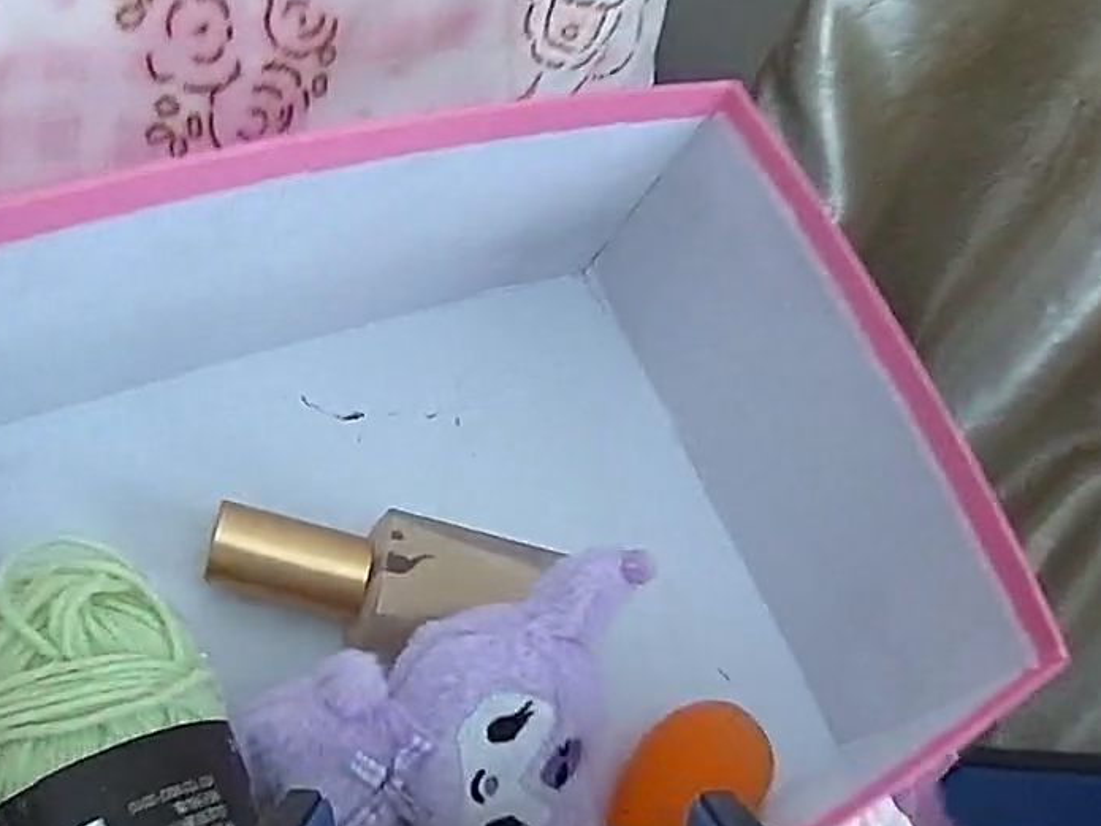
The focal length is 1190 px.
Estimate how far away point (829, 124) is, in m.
0.624
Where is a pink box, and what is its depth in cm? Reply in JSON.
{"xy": [564, 325], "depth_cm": 41.9}
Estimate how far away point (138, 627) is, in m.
0.258
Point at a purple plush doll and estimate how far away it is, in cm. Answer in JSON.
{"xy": [450, 755], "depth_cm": 29.3}
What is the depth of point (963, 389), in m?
0.691
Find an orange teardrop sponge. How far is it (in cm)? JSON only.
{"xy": [705, 749], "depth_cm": 34.0}
